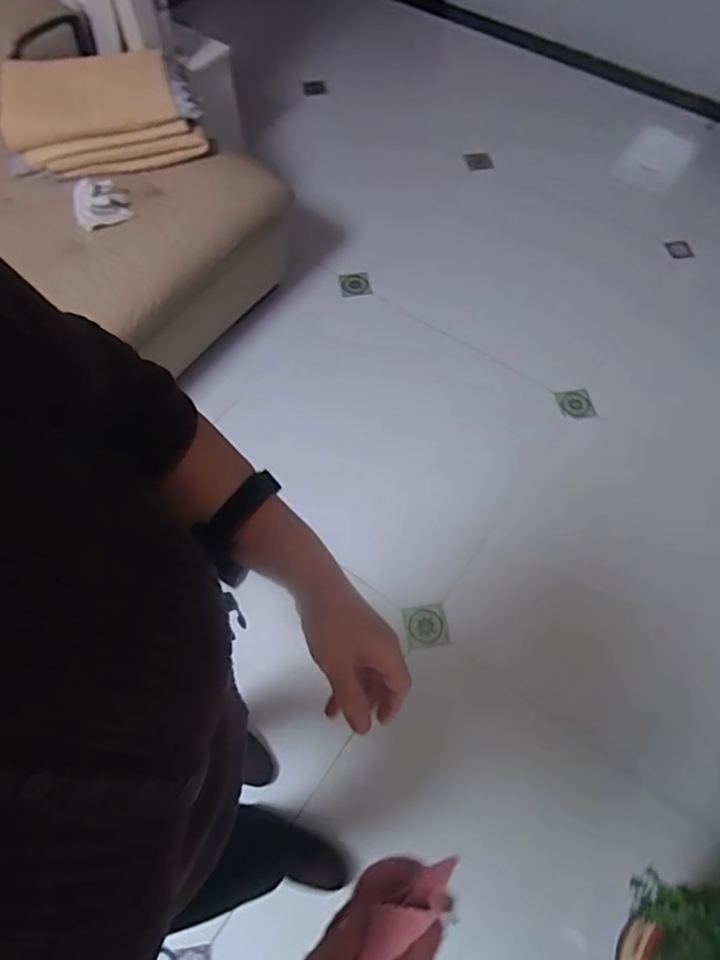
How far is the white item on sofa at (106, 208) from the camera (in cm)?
142.3
